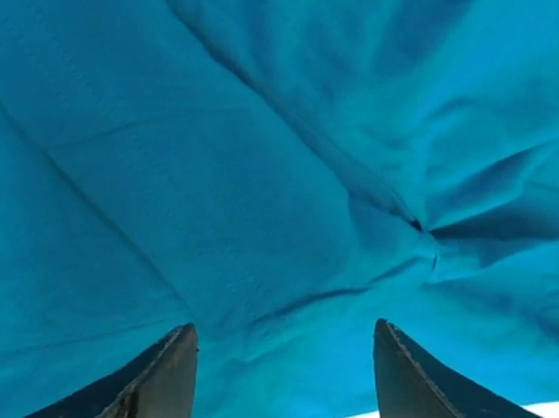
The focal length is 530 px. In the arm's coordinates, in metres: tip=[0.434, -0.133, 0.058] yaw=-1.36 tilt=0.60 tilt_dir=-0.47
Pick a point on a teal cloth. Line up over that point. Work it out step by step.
Teal cloth: pixel (279, 148)
Spot straight below the gripper: (246, 290)
Error right in the picture ≈ 0.016 m
Error up in the picture ≈ 0.046 m
Picture right, in the arm's axes = (cos(yaw), sin(yaw)) = (cos(-1.36), sin(-1.36)) = (0.209, -0.978)
Picture up, in the arm's axes = (-sin(yaw), cos(yaw)) = (0.978, 0.209)
Move = error right * picture right + error up * picture up = 0.016 * (0.209, -0.978) + 0.046 * (0.978, 0.209) = (0.048, -0.006) m
New position = tip + move = (0.434, -0.133) + (0.048, -0.006) = (0.482, -0.139) m
Length of the move = sqrt(0.048^2 + (-0.006)^2) = 0.048 m
Lined up before moving (within 0.02 m)? 0.048 >= 0.02, so no
